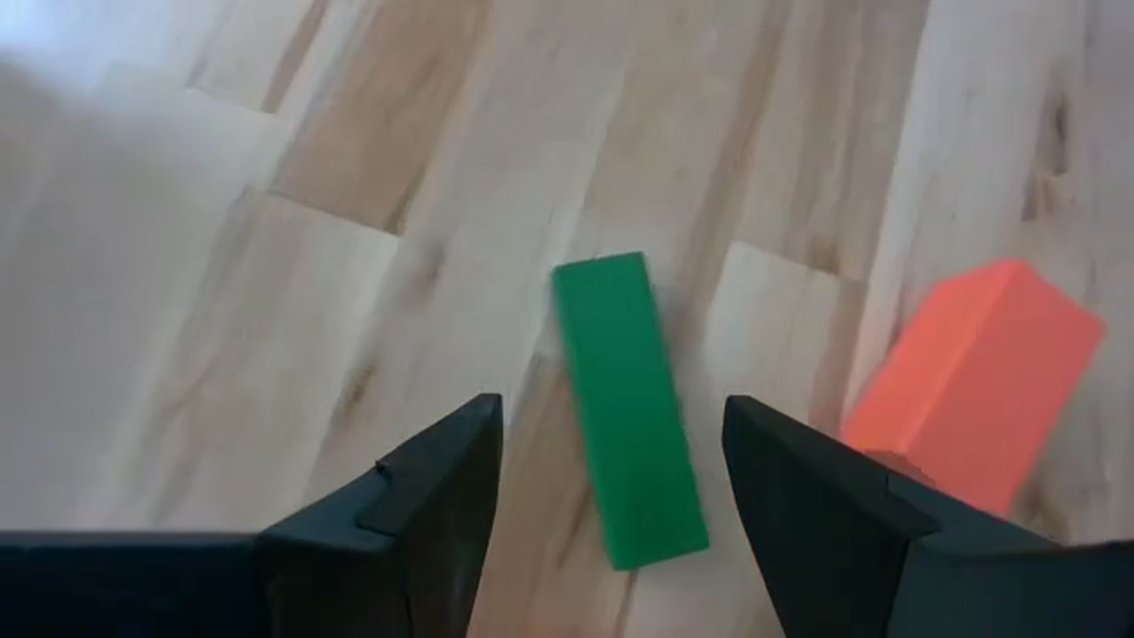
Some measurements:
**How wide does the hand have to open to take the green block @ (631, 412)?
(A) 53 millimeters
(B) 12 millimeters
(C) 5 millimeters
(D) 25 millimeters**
(D) 25 millimeters

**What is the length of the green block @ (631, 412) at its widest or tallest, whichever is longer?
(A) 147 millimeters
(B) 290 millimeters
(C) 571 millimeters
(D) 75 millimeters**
(D) 75 millimeters

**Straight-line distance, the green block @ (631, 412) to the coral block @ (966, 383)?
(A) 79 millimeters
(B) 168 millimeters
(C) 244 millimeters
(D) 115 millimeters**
(A) 79 millimeters

